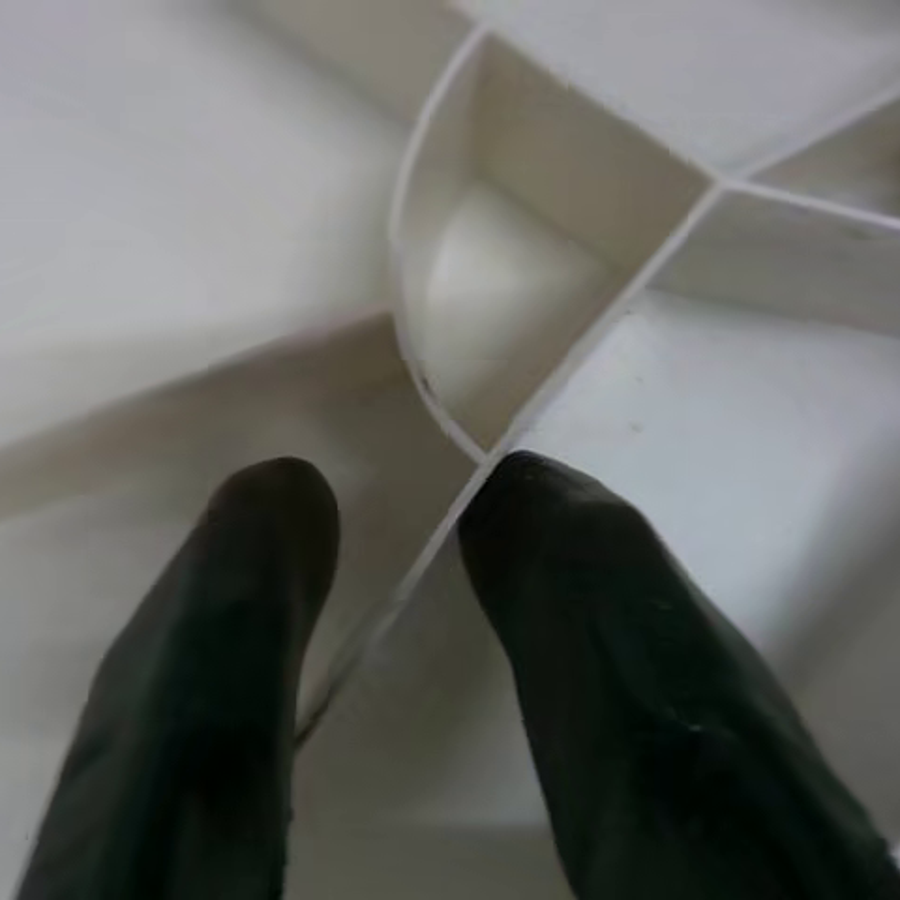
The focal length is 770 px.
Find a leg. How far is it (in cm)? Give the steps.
Position in the image: (567, 563)
Endpoints: (544, 788), (751, 648)
Size in the image = sqrt((751 - 544)^2 + (788 - 648)^2) = 250 px
Real size ≈ 2.2 cm
Distance = focal length * real size / size in the image = 770 * 2.2 / 250 = 6.8 cm
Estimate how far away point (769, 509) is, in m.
0.10
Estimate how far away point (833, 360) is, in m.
0.10
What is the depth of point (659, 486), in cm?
10.8
